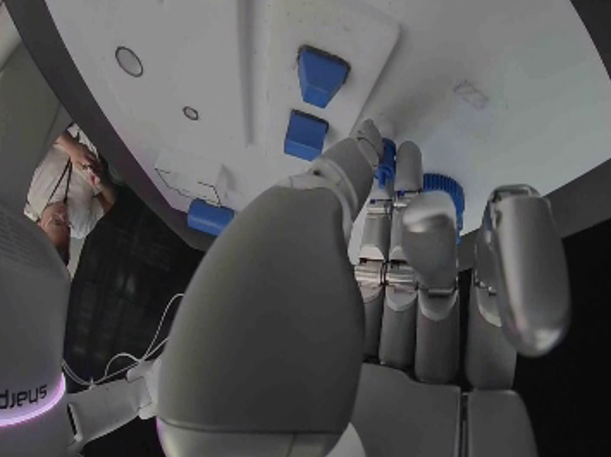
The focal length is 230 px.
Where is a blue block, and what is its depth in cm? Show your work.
Location: (322, 74)
Edges: (308, 101), (327, 53)
Span in pixels = sqrt((327 - 308)^2 + (101 - 53)^2) = 52 px
Actual span ≈ 2.0 cm
Depth = focal length * actual span / span in pixels = 230 * 2.0 / 52 = 8.8 cm
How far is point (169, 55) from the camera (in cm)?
9.4
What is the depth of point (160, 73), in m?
0.104
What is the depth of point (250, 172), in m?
0.200
